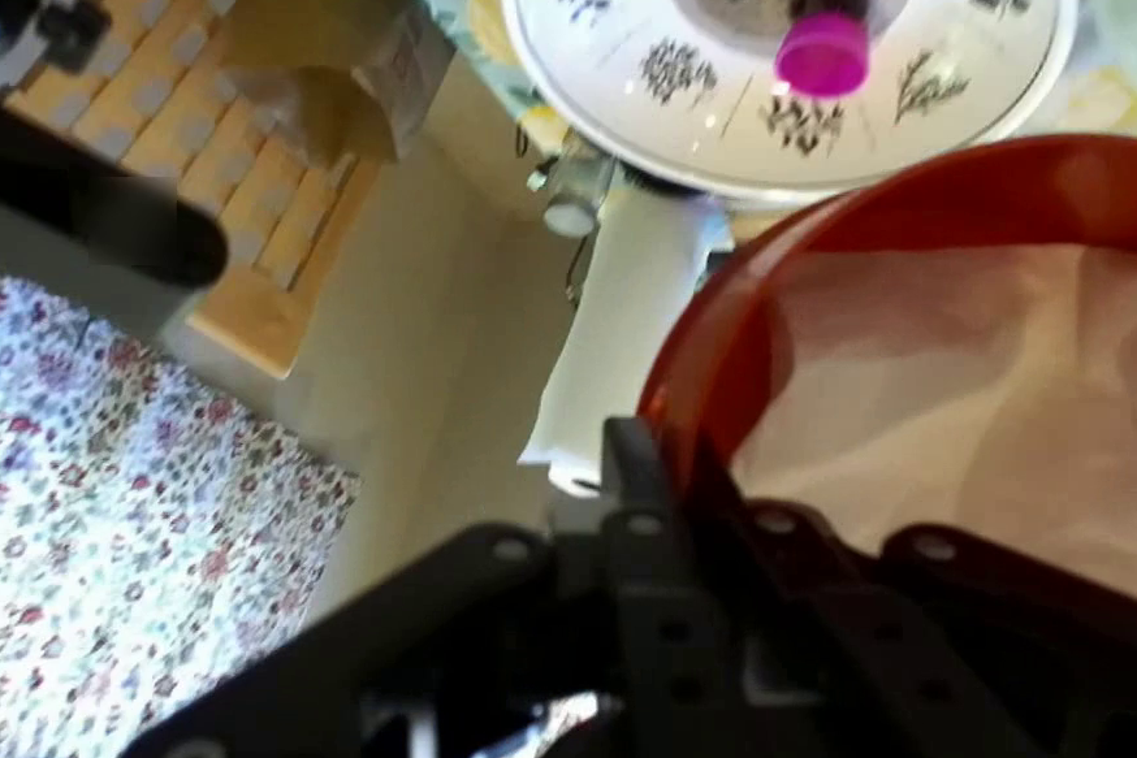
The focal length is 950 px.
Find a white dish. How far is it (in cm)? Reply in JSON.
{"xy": [562, 68], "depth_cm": 68.9}
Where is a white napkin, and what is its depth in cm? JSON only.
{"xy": [1032, 420], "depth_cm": 19.0}
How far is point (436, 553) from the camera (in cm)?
11.8
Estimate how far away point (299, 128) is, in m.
1.07
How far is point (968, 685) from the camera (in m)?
0.09
